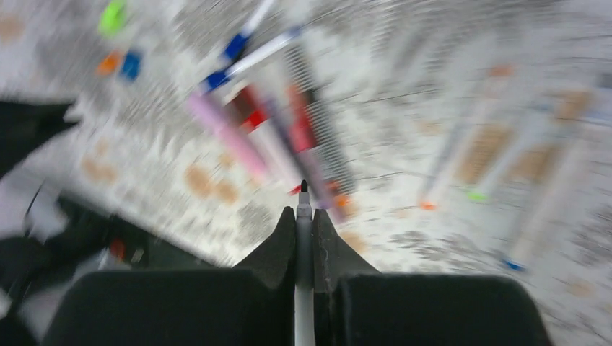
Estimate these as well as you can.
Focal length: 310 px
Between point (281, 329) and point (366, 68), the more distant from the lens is point (366, 68).
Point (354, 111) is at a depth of 24.8 centimeters.
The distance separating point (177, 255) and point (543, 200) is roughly 42.3 centimeters.
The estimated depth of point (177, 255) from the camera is 43.7 centimeters.
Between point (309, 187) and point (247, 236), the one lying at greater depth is point (247, 236).
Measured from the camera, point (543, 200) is 21.3 centimeters away.
